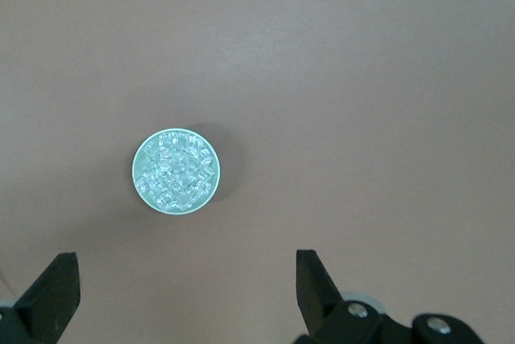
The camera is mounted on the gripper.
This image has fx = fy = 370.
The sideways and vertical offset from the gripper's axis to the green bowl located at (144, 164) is 9 centimeters left and 5 centimeters down.
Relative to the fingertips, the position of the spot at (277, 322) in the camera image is lower.
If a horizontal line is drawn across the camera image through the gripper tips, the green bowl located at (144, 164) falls above it.
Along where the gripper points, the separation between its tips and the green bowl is 41 centimeters.
